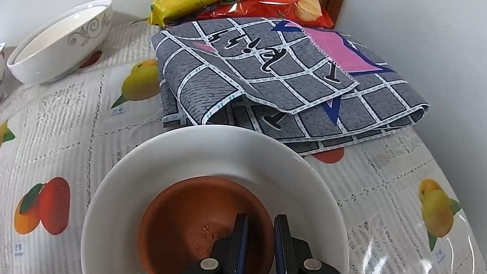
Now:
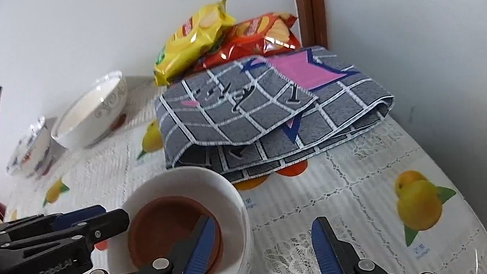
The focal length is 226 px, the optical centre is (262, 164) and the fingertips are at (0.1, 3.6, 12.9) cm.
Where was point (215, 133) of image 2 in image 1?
[253, 90]
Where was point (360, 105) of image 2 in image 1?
[403, 104]
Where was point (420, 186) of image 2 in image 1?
[438, 195]
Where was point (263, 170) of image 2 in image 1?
[301, 150]
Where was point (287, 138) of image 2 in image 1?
[328, 118]
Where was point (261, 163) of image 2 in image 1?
[301, 140]
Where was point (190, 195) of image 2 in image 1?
[231, 164]
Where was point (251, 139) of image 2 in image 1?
[294, 109]
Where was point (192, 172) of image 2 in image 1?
[238, 136]
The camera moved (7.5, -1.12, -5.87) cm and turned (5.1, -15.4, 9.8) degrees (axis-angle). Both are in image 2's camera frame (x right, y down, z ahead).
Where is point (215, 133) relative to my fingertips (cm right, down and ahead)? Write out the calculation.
Match in image 1: (253, 90)
Lens distortion: small
Without the rotation = (253, 90) rotated by (-5.1, 15.4, -9.8) degrees = (303, 108)
Shift in x = 303 − 215 = 88 px
Pixels from centre = 303 − 262 = 41 px
Depth = (focal length × move right − pixels from centre × move ahead) ÷ shift = (226 × 7.5 − 41 × (-5.87)) ÷ 88 = (1695 − (-240.67)) ÷ 88 = 1935.67 ÷ 88 = 22.0 cm
Right of the camera = (x − centre x) × depth ÷ focal length = (215 − 262) × 22.0 ÷ 226 = -4.6 cm
Down from the camera = (y − centre y) × depth ÷ focal length = (133 − 164) × 22.0 ÷ 226 = -3.0 cm
Offset = (right, down, depth) − fingertips = (-4.6, -3.0, 22.0) − (0.1, 3.6, 12.9) = (-4.7, -6.6, 9.1) cm
Between the fingers? no
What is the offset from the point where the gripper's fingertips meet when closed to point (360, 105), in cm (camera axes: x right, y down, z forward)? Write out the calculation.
Match in image 1: (403, 104)
Lens distortion: too large to triangulate
Estimated depth ≈ 21.0 cm
Right of the camera ≈ 10.0 cm
Down from the camera ≈ -6.0 cm
Offset = (right, down, depth) − fingertips = (10.0, -6.0, 21.0) − (0.1, 3.6, 12.9) = (9.9, -9.6, 8.1) cm
Between the fingers? no
